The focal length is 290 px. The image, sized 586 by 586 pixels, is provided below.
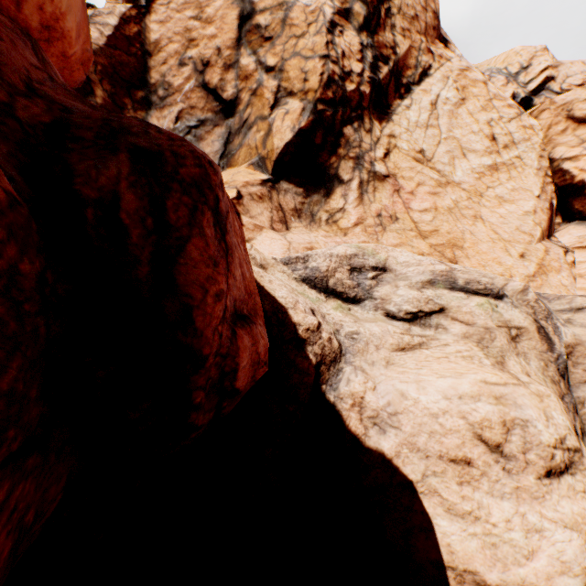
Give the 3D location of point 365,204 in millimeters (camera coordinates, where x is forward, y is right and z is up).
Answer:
(12859, 3195, 3878)

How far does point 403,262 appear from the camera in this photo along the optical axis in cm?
712

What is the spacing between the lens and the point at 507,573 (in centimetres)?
370

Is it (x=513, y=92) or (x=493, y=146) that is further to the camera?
(x=513, y=92)

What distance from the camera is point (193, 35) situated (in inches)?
585

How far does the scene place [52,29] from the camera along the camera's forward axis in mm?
5648

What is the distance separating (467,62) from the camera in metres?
19.0

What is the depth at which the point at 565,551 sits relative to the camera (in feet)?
11.7

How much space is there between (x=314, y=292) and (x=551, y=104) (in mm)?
22023

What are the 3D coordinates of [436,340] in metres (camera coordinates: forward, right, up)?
(5.81, 2.84, -0.93)

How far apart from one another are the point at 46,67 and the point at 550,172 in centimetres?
2263

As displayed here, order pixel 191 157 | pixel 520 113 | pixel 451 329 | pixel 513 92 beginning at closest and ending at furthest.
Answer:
pixel 191 157 → pixel 451 329 → pixel 520 113 → pixel 513 92

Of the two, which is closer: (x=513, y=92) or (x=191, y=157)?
(x=191, y=157)

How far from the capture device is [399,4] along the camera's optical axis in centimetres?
1592

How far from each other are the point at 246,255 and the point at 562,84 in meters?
28.0

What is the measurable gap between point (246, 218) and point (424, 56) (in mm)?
15862

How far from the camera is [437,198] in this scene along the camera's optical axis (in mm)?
13578

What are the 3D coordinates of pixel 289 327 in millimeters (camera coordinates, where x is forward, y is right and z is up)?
(5473, -60, -641)

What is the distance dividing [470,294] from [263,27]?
617 inches

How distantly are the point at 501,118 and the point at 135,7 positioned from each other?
66.1 feet

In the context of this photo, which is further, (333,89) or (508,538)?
(333,89)

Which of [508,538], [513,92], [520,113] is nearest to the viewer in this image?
[508,538]

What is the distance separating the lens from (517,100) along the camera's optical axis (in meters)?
19.6
